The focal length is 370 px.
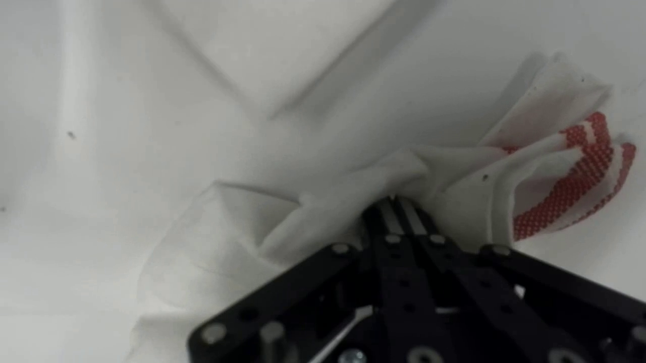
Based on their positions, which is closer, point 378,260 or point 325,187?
point 378,260

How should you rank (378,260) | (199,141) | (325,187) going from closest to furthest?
(378,260), (199,141), (325,187)

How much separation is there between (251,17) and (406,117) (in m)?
0.07

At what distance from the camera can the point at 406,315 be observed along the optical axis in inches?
3.38

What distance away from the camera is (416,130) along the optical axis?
15.6 centimetres

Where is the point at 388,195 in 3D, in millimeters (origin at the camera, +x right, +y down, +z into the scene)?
(29, 6, 165)

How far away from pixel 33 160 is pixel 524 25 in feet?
0.62

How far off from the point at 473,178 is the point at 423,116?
1.34 inches

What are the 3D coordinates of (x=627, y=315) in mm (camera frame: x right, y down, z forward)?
(78, 34, 95)

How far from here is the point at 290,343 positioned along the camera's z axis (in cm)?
9.2

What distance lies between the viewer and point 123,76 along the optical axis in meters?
0.12

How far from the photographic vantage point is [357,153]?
156mm

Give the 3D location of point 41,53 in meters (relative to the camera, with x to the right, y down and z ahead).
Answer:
(-0.089, -0.041, 0.116)

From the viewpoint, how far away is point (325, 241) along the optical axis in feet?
0.53

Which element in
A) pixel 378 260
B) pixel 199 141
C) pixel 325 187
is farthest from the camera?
pixel 325 187

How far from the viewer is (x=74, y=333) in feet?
0.56

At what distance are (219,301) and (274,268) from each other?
0.03 meters

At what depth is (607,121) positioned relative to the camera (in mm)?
174

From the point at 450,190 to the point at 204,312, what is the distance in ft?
0.42

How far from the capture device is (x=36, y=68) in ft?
0.39

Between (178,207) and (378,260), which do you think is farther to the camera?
(178,207)

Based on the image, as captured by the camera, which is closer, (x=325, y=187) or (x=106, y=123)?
(x=106, y=123)

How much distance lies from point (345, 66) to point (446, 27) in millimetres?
40
